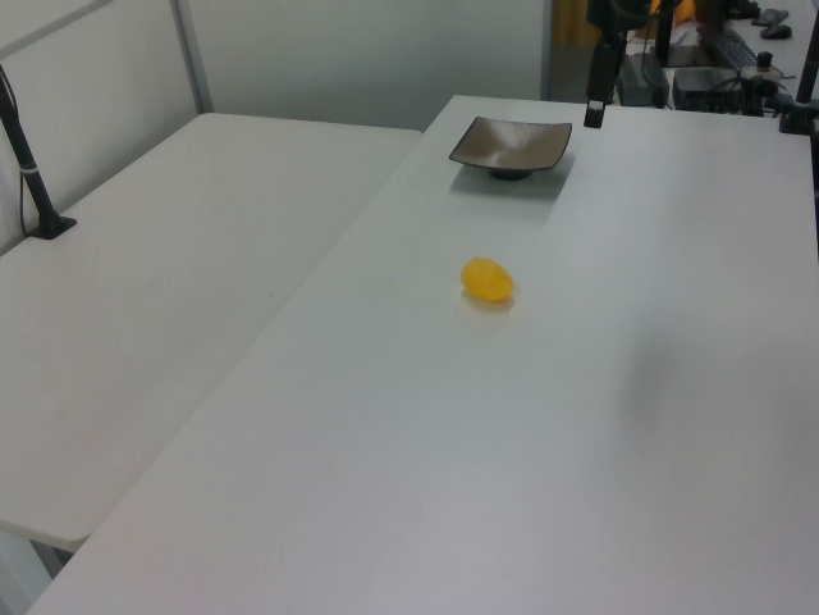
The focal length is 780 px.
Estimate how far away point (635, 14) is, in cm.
90.5
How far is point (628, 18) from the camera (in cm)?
90.6
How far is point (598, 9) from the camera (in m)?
0.91
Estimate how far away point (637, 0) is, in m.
0.90
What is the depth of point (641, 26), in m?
0.92
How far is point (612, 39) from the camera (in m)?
0.92
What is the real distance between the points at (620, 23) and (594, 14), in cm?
3.3
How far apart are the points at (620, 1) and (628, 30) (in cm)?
3.5
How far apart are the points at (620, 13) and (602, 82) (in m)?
0.13
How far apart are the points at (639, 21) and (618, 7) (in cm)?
3.2
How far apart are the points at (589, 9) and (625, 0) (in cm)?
4.7
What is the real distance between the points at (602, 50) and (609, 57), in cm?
1.2
